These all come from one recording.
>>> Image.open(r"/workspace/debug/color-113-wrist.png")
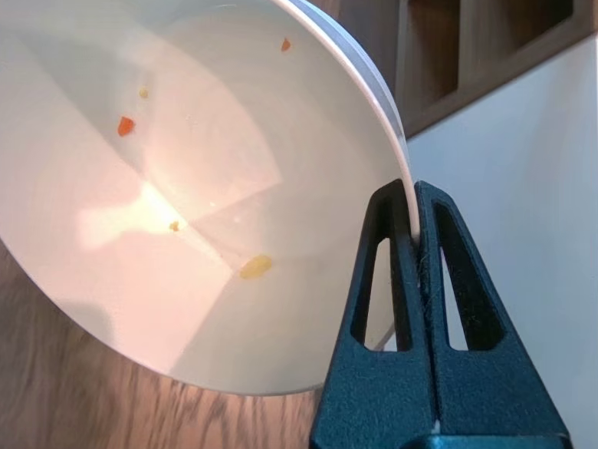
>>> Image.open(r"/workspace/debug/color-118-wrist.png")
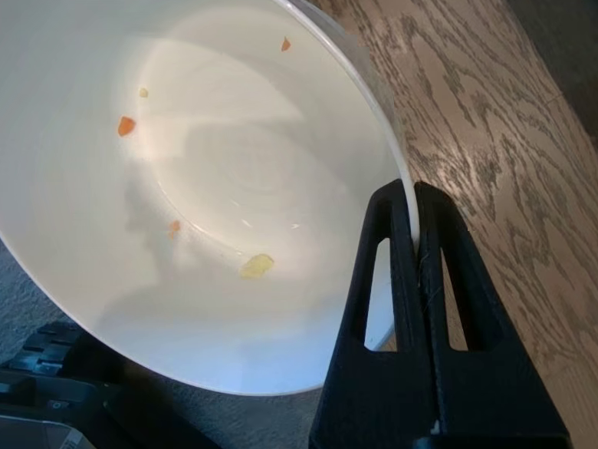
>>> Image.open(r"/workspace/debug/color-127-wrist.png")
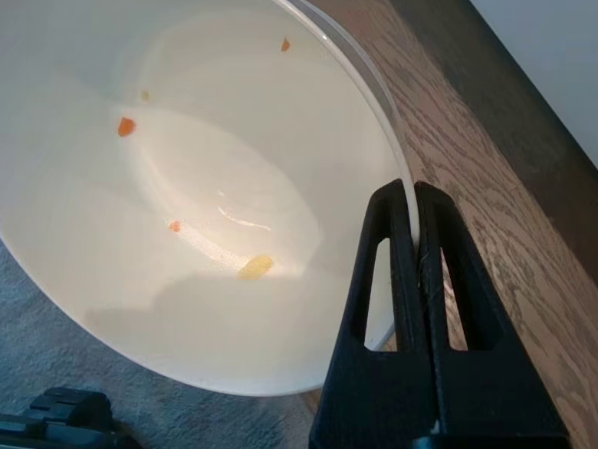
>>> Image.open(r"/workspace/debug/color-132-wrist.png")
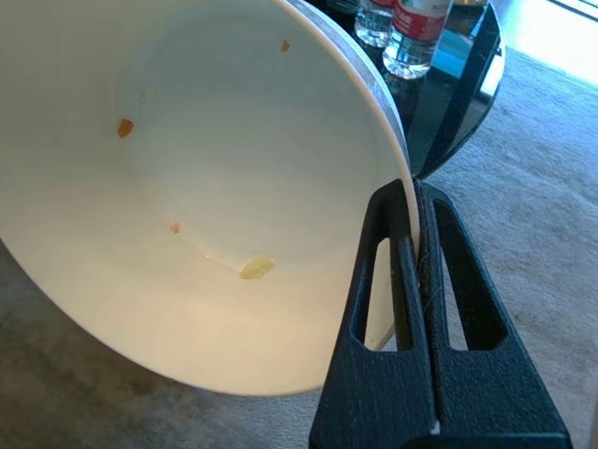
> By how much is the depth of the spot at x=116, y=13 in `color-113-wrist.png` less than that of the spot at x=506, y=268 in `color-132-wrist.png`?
84.0cm.
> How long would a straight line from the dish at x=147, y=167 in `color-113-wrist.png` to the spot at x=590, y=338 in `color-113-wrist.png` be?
26.1cm.
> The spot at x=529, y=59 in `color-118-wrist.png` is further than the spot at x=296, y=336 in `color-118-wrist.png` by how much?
38.1cm.
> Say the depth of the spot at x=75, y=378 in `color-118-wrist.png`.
48.7cm.
